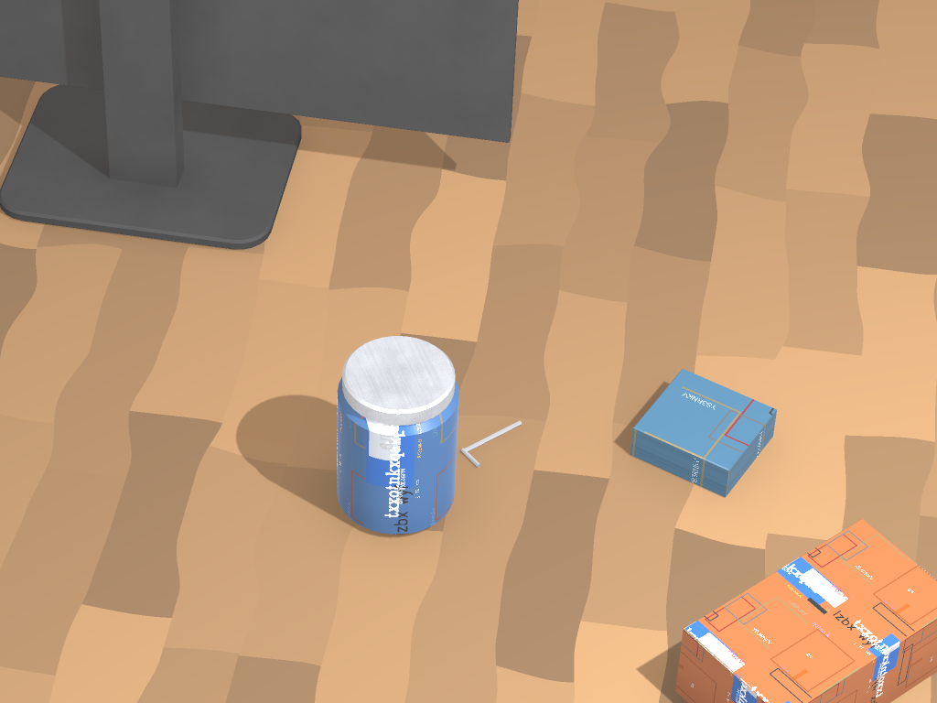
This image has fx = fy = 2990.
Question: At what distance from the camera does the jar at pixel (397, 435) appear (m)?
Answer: approximately 2.06 m

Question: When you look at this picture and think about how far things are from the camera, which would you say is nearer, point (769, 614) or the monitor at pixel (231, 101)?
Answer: point (769, 614)

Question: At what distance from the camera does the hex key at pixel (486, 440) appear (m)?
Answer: approximately 2.20 m

